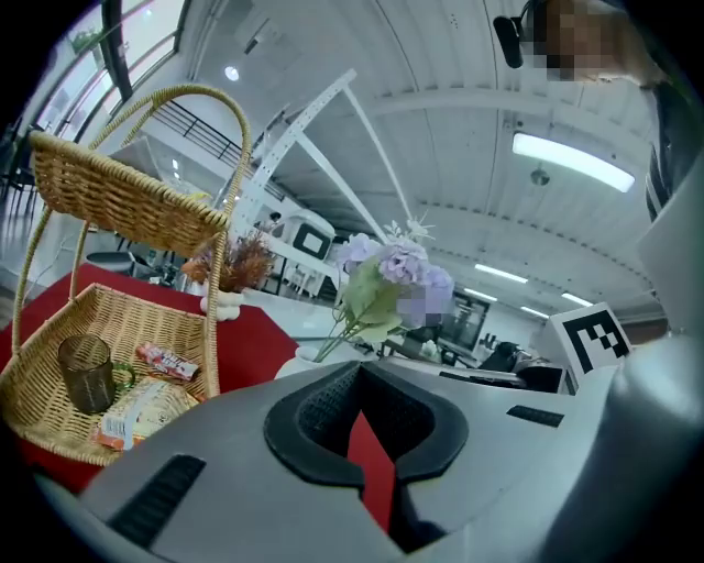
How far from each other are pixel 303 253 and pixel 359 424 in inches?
27.32

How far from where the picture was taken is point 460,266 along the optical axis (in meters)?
3.744

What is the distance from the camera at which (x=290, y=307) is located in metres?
1.248

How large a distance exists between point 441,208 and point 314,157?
8.860 ft

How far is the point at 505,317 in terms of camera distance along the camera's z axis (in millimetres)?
3493

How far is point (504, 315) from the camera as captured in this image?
3.534 metres

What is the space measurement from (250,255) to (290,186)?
884mm

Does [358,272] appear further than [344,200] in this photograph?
No

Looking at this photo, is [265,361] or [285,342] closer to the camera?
[265,361]

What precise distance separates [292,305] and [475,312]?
4306mm

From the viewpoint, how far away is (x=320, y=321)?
50.97 inches

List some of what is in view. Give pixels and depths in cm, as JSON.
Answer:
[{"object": "flowers", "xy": [387, 272], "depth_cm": 13.6}, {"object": "vase", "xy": [298, 361], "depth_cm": 16.6}]

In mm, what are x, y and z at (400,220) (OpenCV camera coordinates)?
(475, -638, 1699)

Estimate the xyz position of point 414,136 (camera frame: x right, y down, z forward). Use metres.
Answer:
(0.672, -1.679, 1.538)

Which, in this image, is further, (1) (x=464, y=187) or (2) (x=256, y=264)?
(1) (x=464, y=187)

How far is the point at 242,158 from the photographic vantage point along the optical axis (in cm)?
12.4

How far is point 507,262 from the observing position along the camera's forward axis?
9.913 ft

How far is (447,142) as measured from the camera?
1.417 m
